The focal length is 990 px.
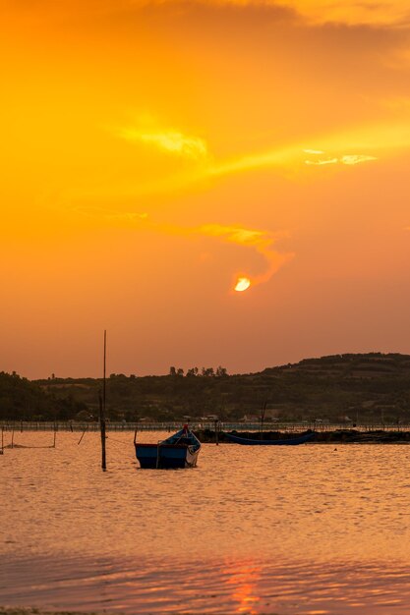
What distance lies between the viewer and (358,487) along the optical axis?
77.8m

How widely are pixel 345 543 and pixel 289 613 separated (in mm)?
15851

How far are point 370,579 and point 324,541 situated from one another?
10141 millimetres

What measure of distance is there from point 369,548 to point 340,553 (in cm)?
188

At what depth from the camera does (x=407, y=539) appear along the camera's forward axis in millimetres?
40938

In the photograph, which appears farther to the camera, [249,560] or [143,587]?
[249,560]

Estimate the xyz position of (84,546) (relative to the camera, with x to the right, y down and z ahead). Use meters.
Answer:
(-4.59, 9.09, 37.69)

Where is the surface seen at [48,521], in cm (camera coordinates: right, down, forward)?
(-765, 1046, 4856)

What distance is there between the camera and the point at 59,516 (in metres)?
51.7

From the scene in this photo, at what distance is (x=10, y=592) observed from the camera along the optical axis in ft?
87.0

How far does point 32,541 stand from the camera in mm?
39281

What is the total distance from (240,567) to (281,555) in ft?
11.7

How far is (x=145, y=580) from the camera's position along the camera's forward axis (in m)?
29.4

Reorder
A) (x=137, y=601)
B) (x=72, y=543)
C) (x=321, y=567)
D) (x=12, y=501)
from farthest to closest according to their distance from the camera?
(x=12, y=501)
(x=72, y=543)
(x=321, y=567)
(x=137, y=601)

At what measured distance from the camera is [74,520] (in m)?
49.2

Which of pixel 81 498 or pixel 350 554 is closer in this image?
pixel 350 554

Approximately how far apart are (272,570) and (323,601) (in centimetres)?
599

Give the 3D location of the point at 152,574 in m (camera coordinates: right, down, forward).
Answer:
(-1.61, 8.24, 30.64)

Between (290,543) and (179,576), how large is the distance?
10.2m

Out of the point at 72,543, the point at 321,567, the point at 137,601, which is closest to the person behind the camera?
the point at 137,601

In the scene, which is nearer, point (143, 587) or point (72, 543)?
point (143, 587)

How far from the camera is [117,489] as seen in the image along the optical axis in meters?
73.8

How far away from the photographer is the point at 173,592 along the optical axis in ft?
88.9
